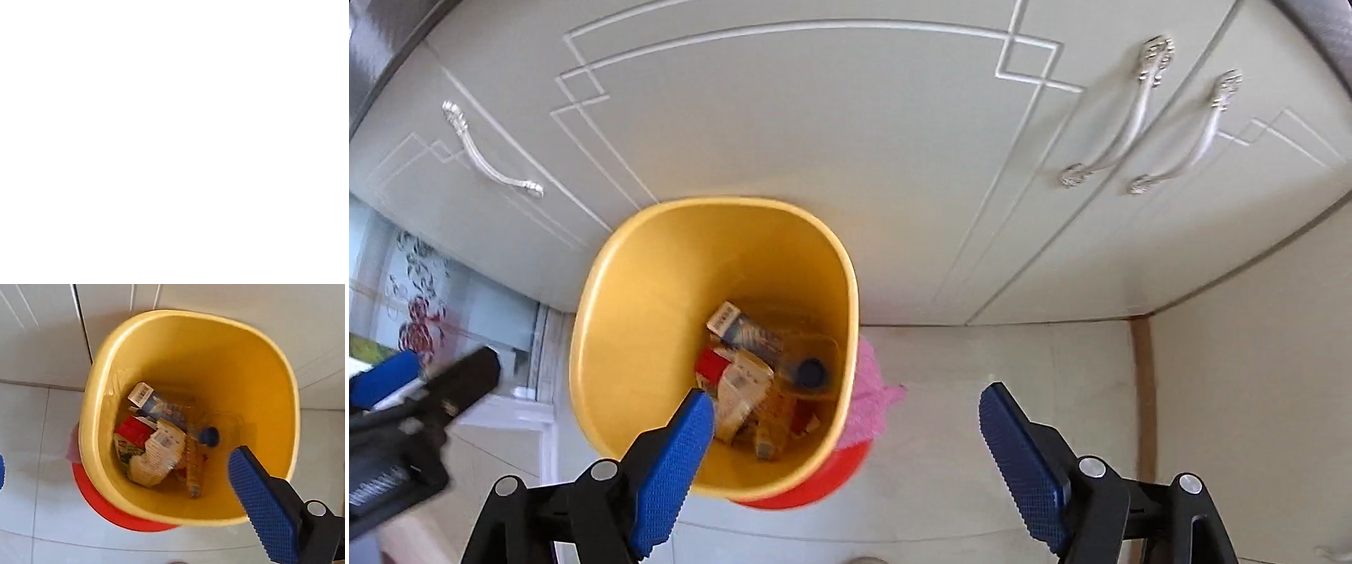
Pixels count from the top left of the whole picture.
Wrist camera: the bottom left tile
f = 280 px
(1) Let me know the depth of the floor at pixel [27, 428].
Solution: 684 mm
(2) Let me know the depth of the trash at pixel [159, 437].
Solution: 406 mm
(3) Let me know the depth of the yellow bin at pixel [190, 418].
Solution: 470 mm
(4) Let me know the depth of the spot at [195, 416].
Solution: 474 mm
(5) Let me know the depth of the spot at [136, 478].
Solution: 415 mm
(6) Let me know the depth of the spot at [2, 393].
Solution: 675 mm
